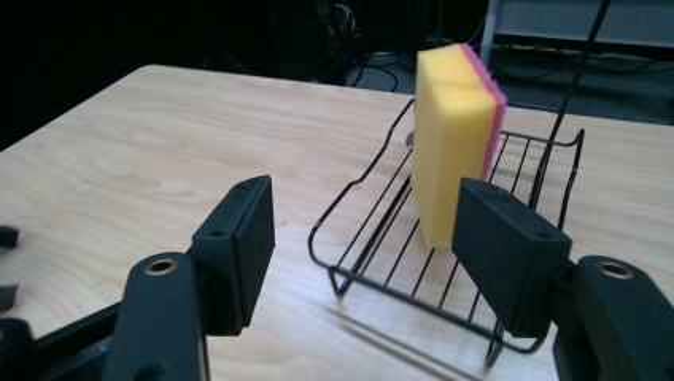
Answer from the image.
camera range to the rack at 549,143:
30 centimeters
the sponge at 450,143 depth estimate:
17 centimeters
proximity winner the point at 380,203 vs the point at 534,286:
The point at 534,286
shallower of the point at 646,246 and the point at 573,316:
The point at 573,316
